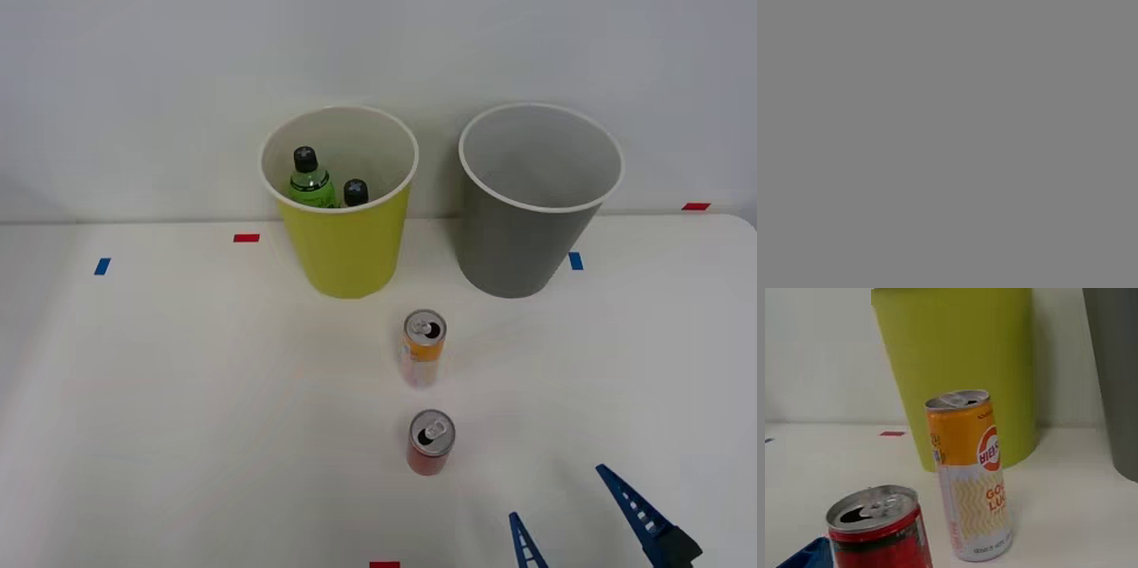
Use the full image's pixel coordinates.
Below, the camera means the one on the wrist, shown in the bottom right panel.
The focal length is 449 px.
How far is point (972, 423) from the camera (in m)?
0.332
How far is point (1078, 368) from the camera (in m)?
0.624
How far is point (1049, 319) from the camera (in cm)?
61.3
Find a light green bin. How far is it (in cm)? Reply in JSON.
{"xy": [961, 355], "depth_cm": 48.1}
